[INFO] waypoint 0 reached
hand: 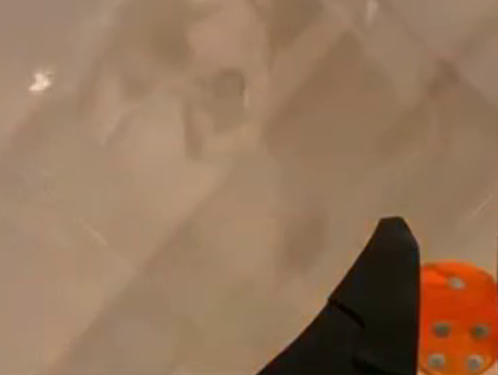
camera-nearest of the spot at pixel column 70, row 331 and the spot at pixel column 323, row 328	the spot at pixel column 323, row 328
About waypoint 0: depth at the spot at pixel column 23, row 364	253 mm
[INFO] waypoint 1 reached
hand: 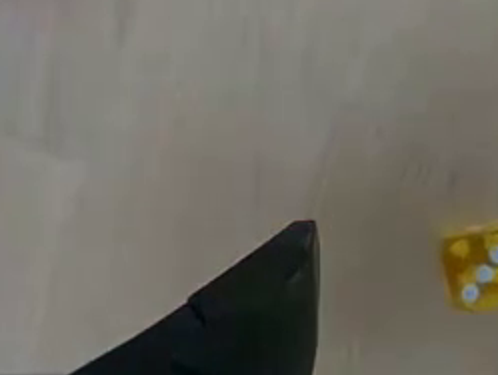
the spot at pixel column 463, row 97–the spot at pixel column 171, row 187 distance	63 mm
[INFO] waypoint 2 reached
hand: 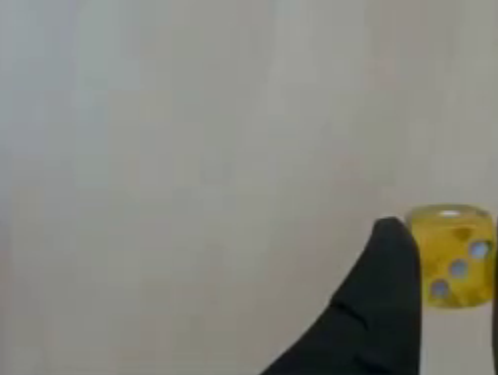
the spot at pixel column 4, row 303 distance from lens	217 mm
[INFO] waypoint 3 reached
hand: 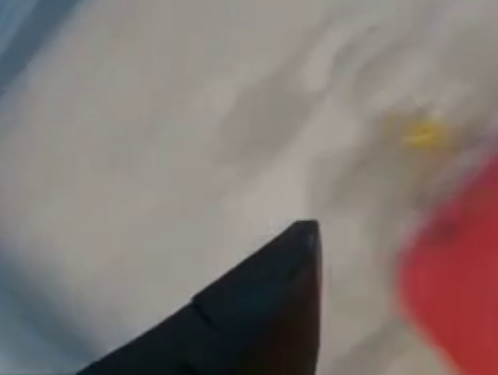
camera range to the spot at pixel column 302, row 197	326 mm
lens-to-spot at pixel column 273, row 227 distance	330 mm
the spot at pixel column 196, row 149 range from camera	335 mm
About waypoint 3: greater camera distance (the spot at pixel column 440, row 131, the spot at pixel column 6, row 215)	the spot at pixel column 6, row 215
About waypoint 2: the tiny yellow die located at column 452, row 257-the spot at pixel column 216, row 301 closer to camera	the tiny yellow die located at column 452, row 257
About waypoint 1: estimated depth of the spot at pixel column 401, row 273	130 mm
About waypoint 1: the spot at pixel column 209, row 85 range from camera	135 mm
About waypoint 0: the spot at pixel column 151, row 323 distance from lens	245 mm
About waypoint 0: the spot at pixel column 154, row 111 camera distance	225 mm
